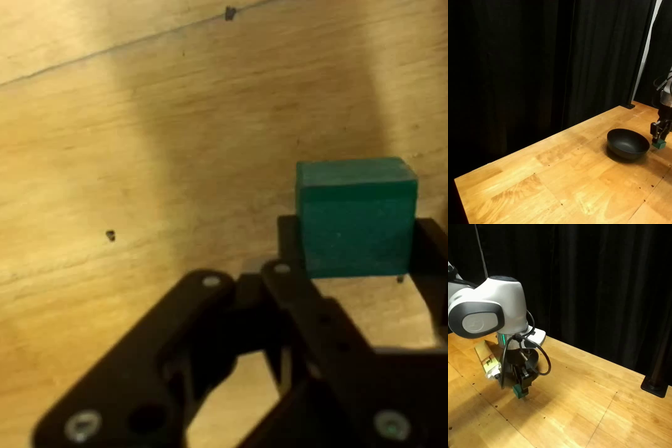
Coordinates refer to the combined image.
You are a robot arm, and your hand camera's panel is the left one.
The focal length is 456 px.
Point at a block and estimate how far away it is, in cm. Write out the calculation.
Location: (358, 230)
Edges: (298, 219), (415, 216)
Apparent size = sqrt((415 - 298)^2 + (219 - 216)^2) = 117 px
True size ≈ 3.9 cm
Distance = focal length * true size / apparent size = 456 * 3.9 / 117 = 15.2 cm
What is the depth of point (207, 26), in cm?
18.1
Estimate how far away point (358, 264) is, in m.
0.16
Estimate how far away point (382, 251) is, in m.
0.16
